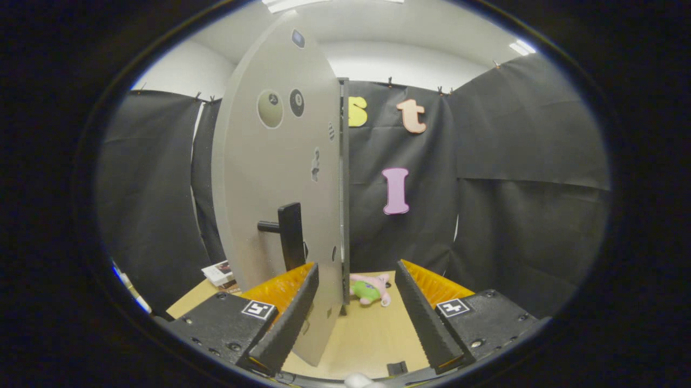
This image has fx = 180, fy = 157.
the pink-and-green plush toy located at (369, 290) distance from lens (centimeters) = 65.5
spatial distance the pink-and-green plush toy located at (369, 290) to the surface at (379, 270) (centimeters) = 49.1
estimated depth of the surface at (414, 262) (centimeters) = 111.4
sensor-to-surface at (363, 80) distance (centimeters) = 95.5
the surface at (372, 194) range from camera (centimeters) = 103.3
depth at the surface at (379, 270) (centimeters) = 111.8
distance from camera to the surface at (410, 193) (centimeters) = 103.7
